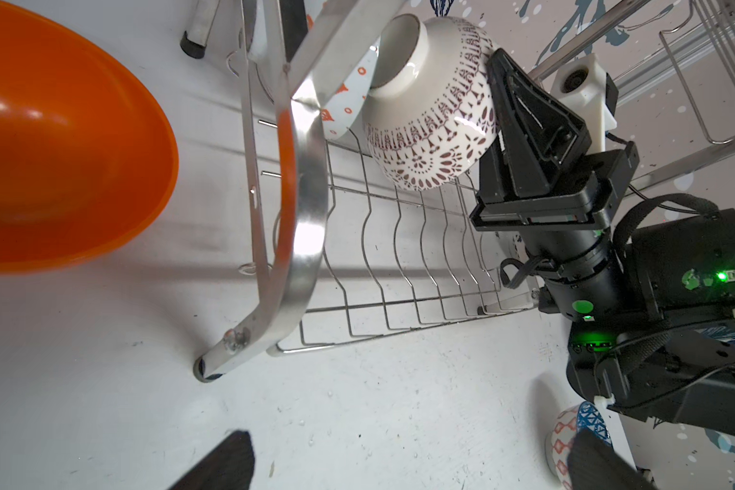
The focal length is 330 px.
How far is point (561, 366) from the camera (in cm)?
53.4
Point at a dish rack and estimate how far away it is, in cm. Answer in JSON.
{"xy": [351, 292], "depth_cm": 28.8}
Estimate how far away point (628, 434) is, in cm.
70.2
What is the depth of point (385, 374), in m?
0.286
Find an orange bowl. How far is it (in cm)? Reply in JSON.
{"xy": [62, 143], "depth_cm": 16.4}
